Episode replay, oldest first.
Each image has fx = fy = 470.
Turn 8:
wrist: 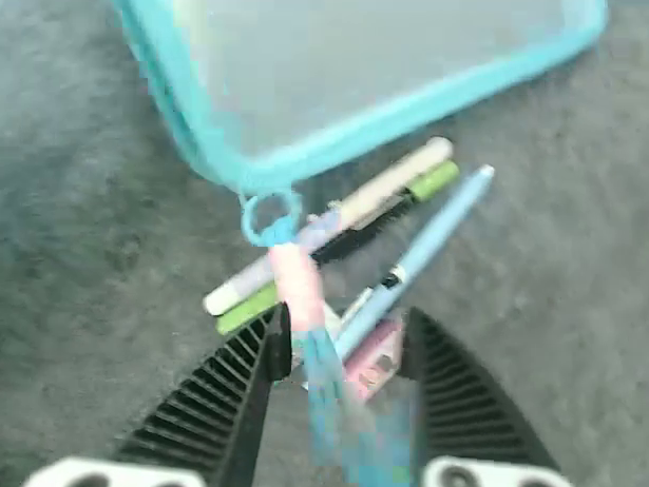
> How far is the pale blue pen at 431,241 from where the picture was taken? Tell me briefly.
It's roughly 23.5 cm from the lens.
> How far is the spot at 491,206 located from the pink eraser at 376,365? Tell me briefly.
Roughly 9.9 cm.
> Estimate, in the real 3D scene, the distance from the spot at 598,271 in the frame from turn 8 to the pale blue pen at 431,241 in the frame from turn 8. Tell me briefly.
~9.8 cm
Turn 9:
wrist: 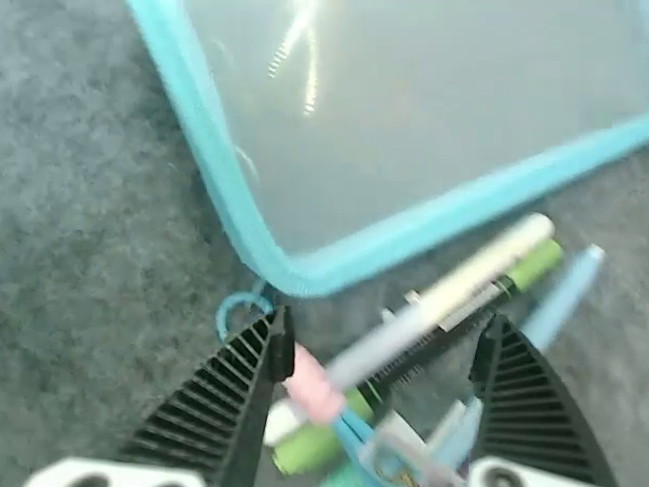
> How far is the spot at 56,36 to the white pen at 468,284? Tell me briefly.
Close to 18.4 cm.
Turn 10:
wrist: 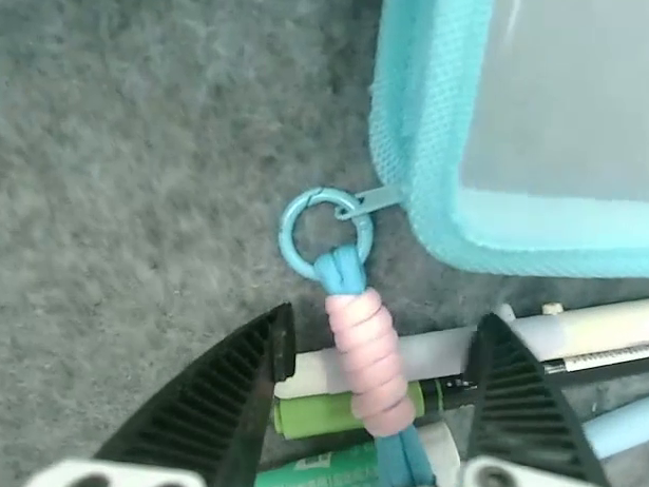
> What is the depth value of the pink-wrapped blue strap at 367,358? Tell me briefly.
Approximately 11.3 cm.
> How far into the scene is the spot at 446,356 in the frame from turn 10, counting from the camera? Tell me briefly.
I'd say 12.6 cm.
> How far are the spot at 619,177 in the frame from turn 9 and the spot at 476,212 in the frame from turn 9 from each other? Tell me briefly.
The distance is about 6.9 cm.
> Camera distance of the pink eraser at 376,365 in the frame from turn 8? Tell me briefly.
Estimated at 22.9 cm.
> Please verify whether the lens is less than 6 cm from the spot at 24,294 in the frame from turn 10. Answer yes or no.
no
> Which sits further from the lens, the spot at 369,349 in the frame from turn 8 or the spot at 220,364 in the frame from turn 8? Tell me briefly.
The spot at 369,349 in the frame from turn 8.
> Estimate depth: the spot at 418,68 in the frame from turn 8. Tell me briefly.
About 23.3 cm from the camera.
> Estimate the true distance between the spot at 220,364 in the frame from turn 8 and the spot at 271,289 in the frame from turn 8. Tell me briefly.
Estimated: 12.2 cm.
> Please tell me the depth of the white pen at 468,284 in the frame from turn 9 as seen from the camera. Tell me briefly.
It's 18.4 cm away.
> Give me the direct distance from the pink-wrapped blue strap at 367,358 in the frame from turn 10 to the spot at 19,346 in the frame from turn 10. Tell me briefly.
My estimate is 8.9 cm.
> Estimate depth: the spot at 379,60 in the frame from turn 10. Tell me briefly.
Maybe 10.4 cm.
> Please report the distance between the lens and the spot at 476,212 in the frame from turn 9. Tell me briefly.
Somewhere near 19.4 cm.
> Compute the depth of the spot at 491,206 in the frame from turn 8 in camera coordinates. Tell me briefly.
Depth: 24.4 cm.
